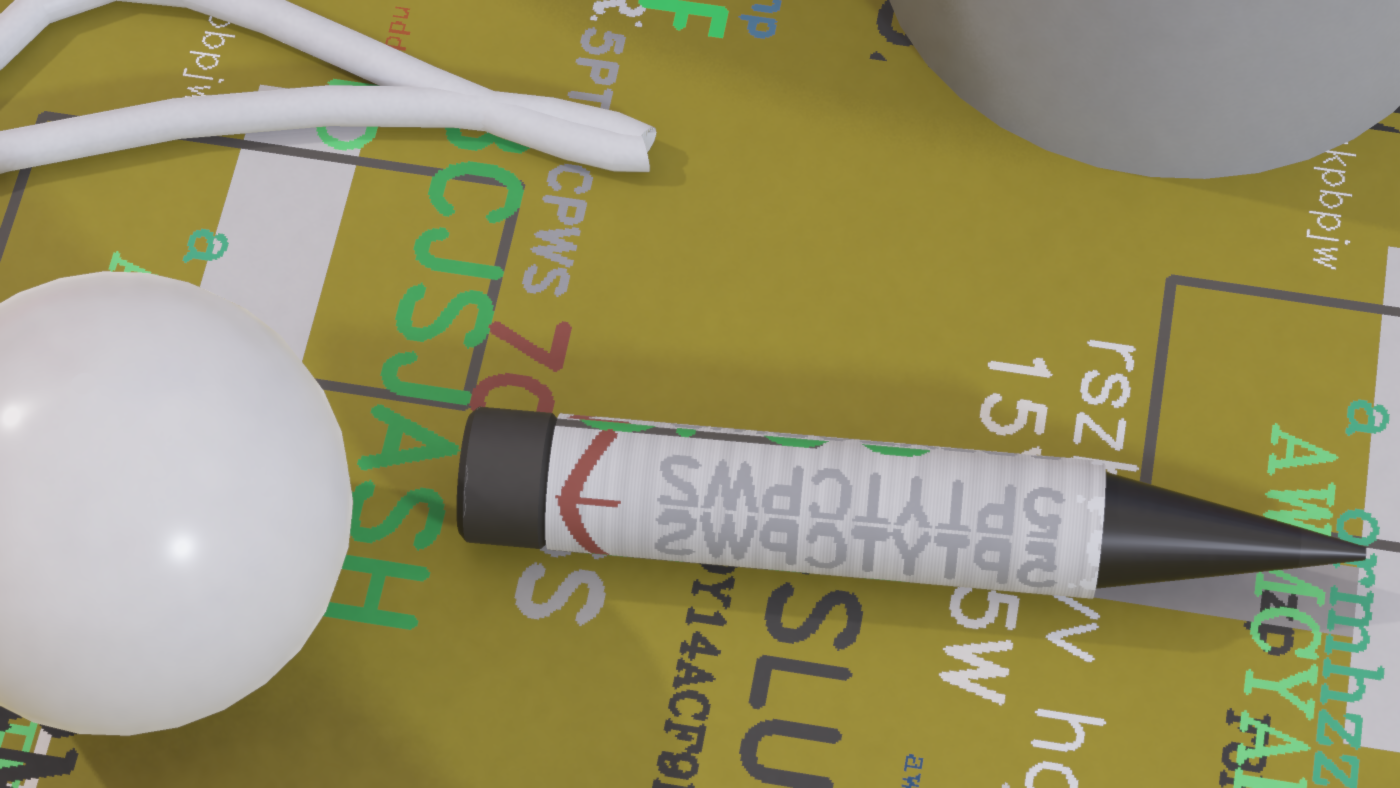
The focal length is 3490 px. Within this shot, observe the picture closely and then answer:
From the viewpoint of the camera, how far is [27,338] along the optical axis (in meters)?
0.410

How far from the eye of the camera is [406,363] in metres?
0.472

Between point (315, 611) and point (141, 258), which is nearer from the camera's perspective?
point (315, 611)

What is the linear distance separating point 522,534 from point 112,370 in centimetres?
6.5

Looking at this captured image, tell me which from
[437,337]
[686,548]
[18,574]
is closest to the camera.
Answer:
[18,574]

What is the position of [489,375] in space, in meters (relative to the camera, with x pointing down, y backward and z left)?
(-0.002, -0.471, 0.028)

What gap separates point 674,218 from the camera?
1.588 feet

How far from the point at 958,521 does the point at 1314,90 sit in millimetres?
83

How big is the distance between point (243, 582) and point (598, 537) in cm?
5.5

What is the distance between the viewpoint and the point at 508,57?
0.498 meters

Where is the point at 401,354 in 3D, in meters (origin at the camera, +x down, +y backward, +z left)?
(-0.005, -0.473, 0.040)

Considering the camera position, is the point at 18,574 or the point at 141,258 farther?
the point at 141,258

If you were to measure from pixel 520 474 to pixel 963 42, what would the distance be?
0.093 m

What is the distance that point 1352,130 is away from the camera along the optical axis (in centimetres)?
48.8

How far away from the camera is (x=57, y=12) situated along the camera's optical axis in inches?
19.62

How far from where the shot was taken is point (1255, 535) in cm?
44.4

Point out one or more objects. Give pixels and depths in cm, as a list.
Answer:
- marker [851, 508]: 44.1 cm

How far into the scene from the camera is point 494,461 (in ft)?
1.457
